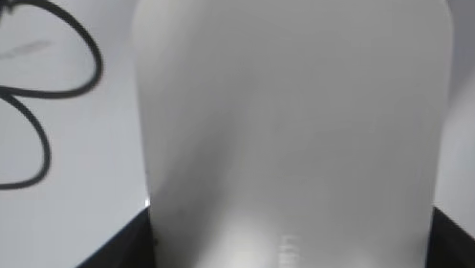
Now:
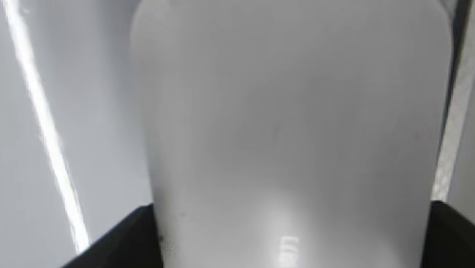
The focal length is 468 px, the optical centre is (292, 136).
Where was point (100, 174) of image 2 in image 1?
out of view
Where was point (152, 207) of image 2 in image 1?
on the gripper
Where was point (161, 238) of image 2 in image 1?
on the gripper
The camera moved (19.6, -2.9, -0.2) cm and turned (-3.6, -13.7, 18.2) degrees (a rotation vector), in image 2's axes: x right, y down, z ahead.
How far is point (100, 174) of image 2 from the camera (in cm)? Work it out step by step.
In image 1: out of view, so can't triangulate
Depth by eye ≈ 15.1 cm
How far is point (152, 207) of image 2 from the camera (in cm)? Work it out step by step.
In image 1: it moves with the camera, so can't triangulate
Depth by eye ≈ 11.4 cm
